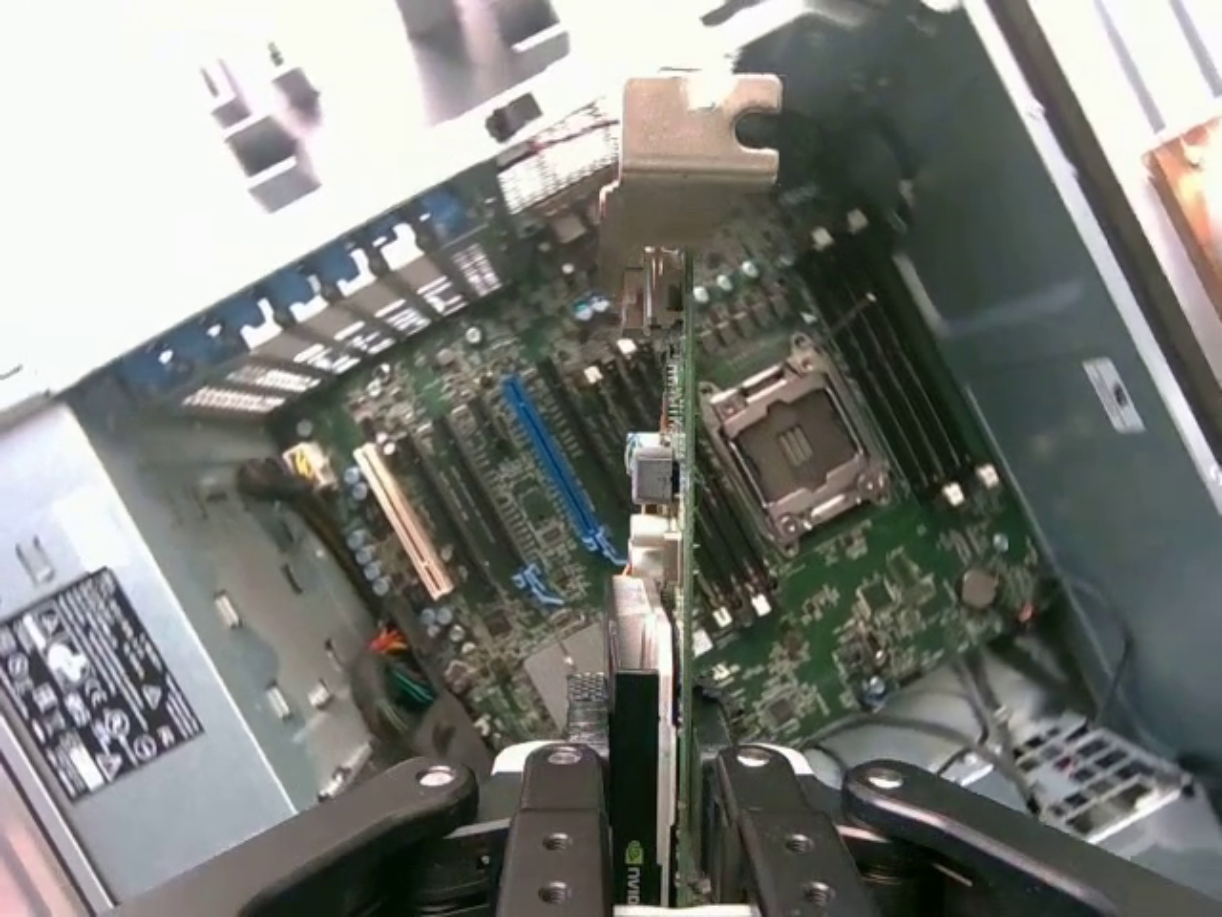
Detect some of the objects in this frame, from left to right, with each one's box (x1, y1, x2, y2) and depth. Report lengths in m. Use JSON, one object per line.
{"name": "metal computer case", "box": [0, 2, 1222, 906], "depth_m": 0.306}
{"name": "green motherboard", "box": [279, 203, 1041, 747], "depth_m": 0.398}

